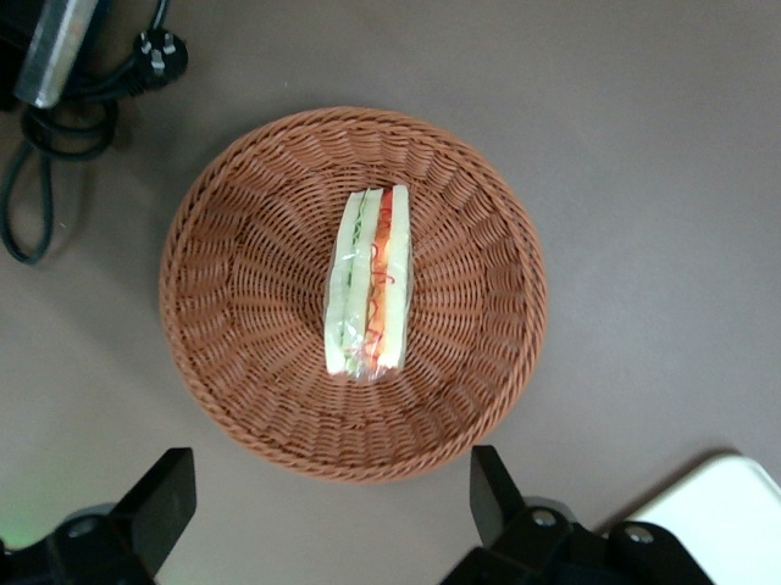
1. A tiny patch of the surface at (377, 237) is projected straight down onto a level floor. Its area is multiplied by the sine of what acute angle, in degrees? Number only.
41
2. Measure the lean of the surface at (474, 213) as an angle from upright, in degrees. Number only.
29
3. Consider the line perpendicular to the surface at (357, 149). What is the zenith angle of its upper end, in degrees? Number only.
56
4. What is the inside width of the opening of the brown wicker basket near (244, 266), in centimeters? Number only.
27.3
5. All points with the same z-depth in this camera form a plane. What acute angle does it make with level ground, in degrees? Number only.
13
